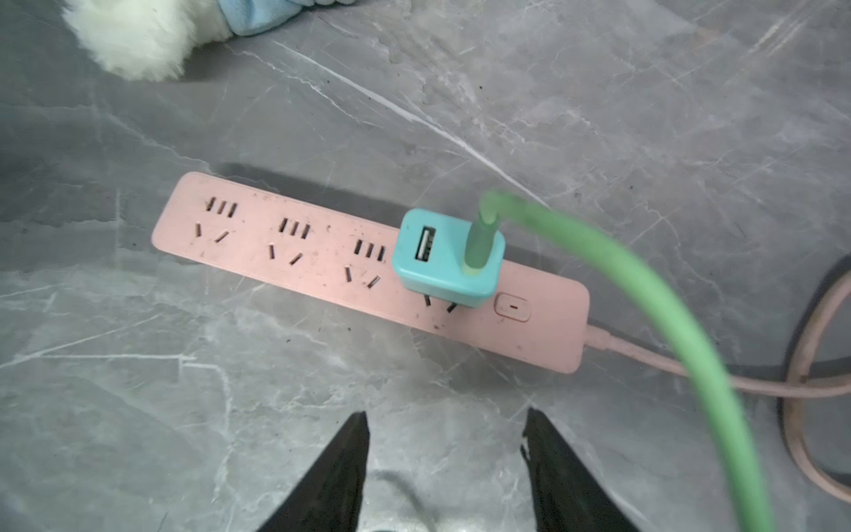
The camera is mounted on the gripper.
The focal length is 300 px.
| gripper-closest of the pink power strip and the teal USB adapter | The teal USB adapter |
